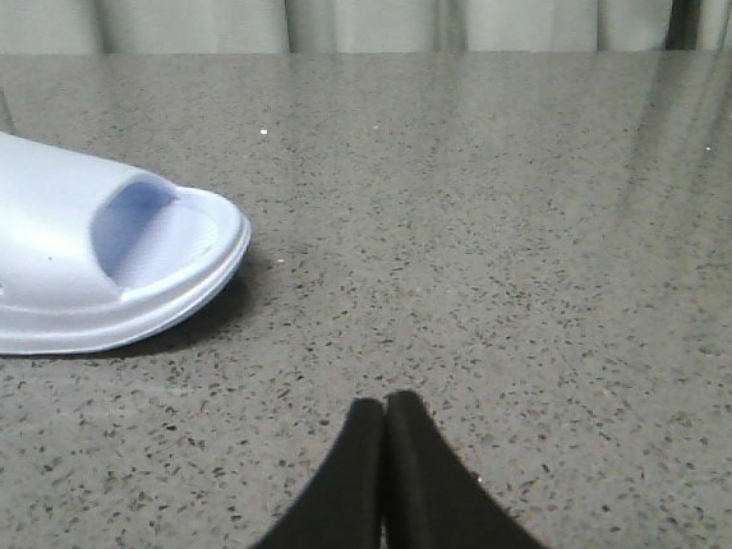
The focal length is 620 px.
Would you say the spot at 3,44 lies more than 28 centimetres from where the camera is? Yep.
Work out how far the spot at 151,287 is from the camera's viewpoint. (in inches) 8.4 inches.
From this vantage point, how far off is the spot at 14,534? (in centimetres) 16.3 centimetres.
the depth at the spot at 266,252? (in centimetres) 28.1 centimetres.
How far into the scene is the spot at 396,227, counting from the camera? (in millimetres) 298 millimetres.
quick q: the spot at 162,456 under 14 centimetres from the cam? Nope.
